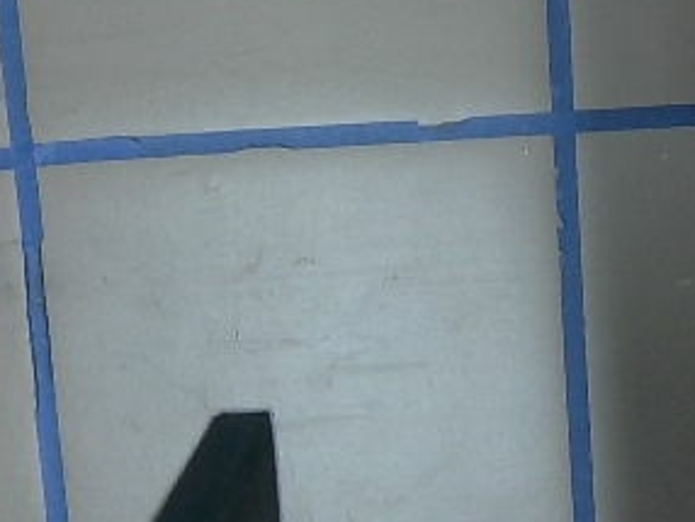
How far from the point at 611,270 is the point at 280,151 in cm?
15.4

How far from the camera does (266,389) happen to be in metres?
0.53

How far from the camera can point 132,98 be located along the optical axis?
515 mm

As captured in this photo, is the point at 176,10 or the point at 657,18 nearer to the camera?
the point at 657,18

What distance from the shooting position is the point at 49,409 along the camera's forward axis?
0.55 meters

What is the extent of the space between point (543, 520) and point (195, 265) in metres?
0.19

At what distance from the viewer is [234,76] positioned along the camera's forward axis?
0.51 meters

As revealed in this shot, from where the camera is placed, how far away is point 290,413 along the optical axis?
52.9 centimetres

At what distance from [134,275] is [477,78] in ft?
0.58

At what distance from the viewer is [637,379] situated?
49.9cm

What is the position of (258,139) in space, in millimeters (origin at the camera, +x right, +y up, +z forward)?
(-38, 54, 509)

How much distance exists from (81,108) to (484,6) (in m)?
0.18

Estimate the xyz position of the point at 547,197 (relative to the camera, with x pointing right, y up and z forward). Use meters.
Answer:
(0.087, 0.027, 0.491)

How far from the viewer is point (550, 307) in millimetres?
500

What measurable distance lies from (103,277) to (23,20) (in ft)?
0.39

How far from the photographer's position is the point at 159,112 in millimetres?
514

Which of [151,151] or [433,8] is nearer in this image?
[433,8]

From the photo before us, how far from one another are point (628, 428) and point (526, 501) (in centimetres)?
5.7

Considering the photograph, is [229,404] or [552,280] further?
[229,404]

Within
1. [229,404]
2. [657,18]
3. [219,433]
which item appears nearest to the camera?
[219,433]

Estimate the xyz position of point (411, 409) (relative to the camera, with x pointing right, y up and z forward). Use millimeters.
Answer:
(29, -66, 519)

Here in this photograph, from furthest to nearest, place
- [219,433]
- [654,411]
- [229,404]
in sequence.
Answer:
1. [229,404]
2. [654,411]
3. [219,433]

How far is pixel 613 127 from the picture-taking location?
18.91 inches
